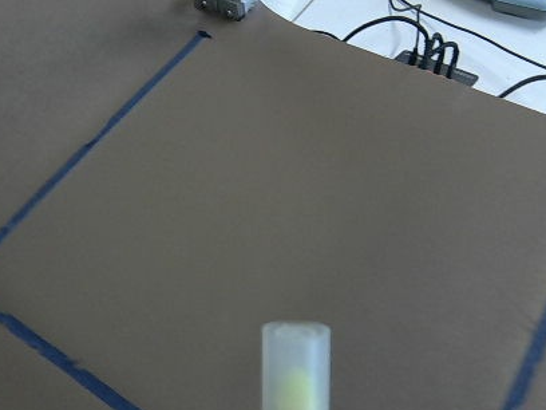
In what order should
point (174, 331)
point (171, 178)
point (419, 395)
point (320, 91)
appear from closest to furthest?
1. point (419, 395)
2. point (174, 331)
3. point (171, 178)
4. point (320, 91)

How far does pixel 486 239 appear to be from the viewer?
48.7cm

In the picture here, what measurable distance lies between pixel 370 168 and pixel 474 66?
29.0cm

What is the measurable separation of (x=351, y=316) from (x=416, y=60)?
358mm

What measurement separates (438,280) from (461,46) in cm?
40.0

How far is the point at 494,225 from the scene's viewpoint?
494 millimetres

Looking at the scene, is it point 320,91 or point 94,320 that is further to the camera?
point 320,91

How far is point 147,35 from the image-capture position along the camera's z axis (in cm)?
64.9

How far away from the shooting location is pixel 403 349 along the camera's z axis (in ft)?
1.444

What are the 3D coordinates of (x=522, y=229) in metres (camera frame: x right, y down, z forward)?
(0.192, 0.019, 0.490)

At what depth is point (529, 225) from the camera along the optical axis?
1.615ft

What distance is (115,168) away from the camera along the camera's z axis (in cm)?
54.7

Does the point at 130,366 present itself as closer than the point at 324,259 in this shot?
Yes

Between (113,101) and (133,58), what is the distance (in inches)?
2.46

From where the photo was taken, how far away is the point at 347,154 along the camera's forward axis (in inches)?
21.34

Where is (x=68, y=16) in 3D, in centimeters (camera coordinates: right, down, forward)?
(-23.0, -21.2, 67.8)

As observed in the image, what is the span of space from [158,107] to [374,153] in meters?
0.209

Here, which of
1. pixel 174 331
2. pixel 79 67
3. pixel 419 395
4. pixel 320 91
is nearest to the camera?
pixel 419 395

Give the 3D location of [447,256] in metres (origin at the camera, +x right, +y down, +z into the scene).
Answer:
(0.132, 0.039, 0.480)

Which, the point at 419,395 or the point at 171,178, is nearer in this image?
the point at 419,395

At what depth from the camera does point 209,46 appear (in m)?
0.635

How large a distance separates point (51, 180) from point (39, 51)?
0.184 m

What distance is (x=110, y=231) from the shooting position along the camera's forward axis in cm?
50.8
